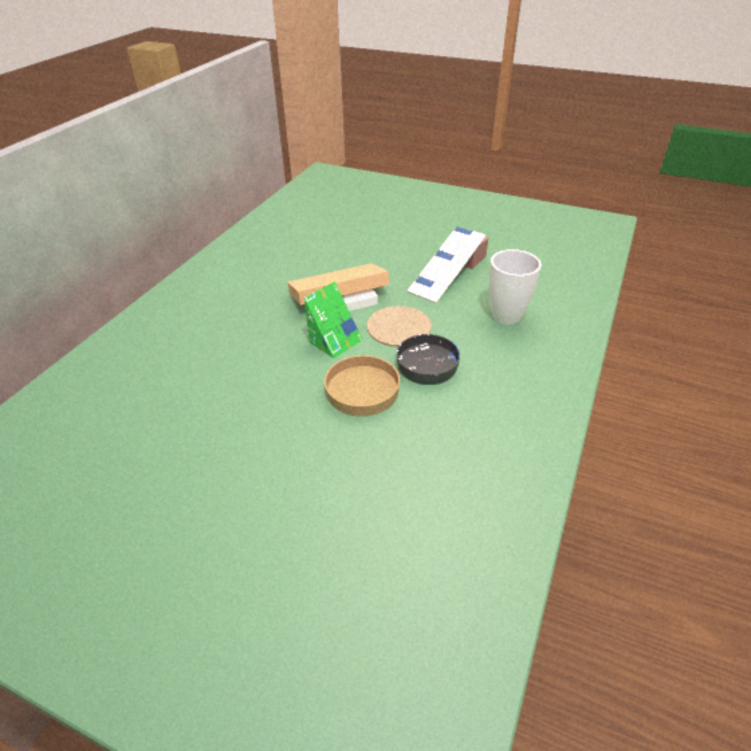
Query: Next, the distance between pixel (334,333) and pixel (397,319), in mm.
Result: about 111 millimeters
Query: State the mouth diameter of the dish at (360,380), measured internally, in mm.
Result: about 94 millimeters
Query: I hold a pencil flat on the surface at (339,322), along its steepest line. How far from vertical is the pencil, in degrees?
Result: about 34 degrees
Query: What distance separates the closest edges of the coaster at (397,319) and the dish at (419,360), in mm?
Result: about 6 millimeters
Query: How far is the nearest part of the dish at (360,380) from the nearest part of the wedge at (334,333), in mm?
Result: about 29 millimeters
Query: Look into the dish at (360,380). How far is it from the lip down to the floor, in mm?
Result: about 17 millimeters
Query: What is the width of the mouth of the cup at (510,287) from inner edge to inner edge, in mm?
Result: about 65 millimeters
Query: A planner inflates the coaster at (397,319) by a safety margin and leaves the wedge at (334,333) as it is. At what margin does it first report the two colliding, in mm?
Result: about 14 millimeters
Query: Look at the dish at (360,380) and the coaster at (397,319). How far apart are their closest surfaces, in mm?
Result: about 52 millimeters
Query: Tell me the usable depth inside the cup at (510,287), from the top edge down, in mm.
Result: about 91 millimeters
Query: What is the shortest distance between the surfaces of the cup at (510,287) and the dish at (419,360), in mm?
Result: about 98 millimeters
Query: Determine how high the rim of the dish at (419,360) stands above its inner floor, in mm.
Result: about 16 millimeters
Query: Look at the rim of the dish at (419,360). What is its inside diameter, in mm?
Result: about 83 millimeters
